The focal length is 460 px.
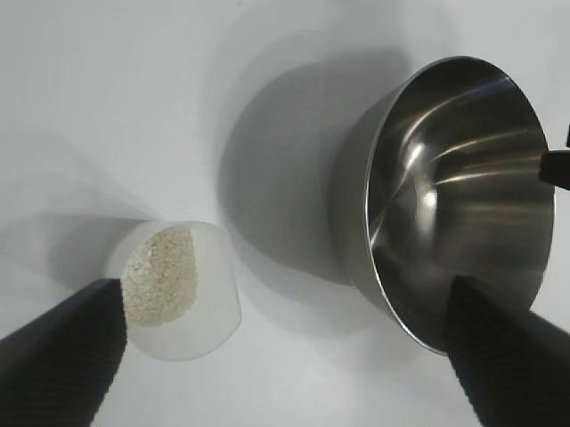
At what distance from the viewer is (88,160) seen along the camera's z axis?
29.7cm

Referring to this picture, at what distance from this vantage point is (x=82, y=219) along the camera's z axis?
0.30 metres

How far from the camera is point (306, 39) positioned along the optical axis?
0.38 m

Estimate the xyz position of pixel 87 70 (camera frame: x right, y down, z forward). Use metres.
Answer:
(-0.130, -0.085, 0.293)

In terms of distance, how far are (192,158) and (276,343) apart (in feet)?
0.55

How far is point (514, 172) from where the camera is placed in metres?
0.39

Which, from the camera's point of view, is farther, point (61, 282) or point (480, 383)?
point (61, 282)

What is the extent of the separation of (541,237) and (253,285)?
24.4cm

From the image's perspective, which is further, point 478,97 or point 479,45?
point 479,45

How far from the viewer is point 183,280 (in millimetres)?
306

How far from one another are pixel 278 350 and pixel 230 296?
103 mm

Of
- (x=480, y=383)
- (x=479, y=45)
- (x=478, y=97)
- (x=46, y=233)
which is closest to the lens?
(x=480, y=383)

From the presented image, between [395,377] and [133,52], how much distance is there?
386mm

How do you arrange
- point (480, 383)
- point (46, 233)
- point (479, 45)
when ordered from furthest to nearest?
1. point (479, 45)
2. point (46, 233)
3. point (480, 383)

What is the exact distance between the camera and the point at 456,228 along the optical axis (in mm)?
418

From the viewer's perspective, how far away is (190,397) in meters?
0.34

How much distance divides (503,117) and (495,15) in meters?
0.18

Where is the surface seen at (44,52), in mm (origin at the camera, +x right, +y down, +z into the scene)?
(-149, -92, 279)

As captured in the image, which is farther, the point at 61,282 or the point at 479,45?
the point at 479,45

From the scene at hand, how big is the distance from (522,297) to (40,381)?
0.39 meters

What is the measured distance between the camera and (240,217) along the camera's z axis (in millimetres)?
358

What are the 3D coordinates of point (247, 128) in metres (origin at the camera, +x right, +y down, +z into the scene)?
(-0.034, -0.058, 0.357)

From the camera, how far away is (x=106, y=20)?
297 mm
